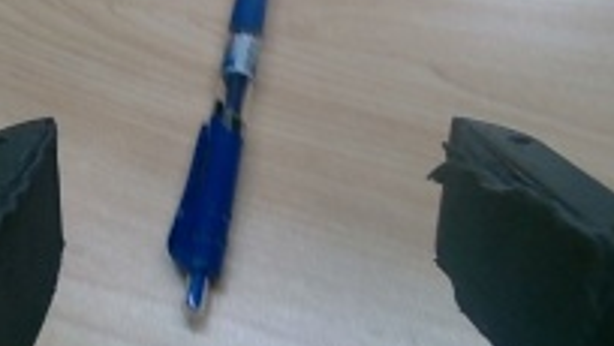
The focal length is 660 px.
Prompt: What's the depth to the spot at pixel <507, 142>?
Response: 9.6 cm

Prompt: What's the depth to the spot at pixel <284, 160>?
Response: 19.8 cm

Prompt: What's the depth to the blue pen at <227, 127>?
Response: 19.5 cm

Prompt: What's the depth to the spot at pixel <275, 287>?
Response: 17.7 cm

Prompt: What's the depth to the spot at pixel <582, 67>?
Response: 21.9 cm

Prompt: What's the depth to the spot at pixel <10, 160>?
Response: 8.1 cm

